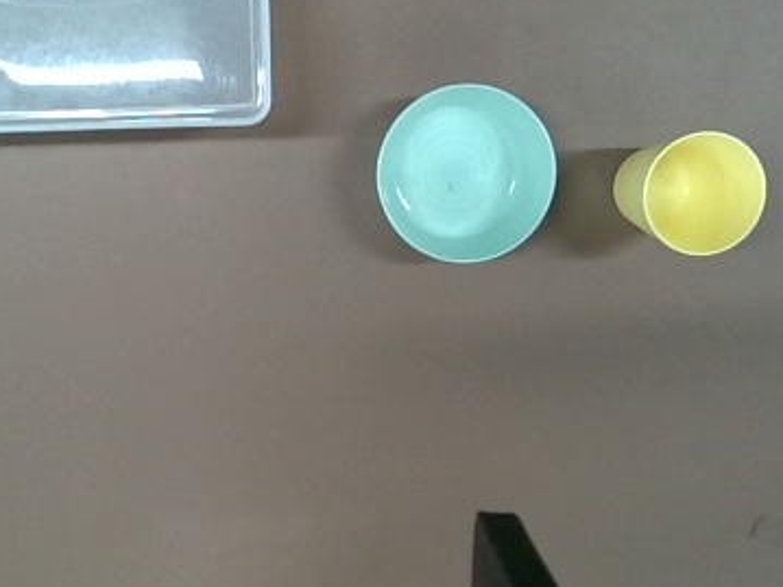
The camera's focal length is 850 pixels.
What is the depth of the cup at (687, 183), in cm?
57.6
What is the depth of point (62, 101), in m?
0.613
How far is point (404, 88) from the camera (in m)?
0.605
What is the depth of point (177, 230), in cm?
62.2
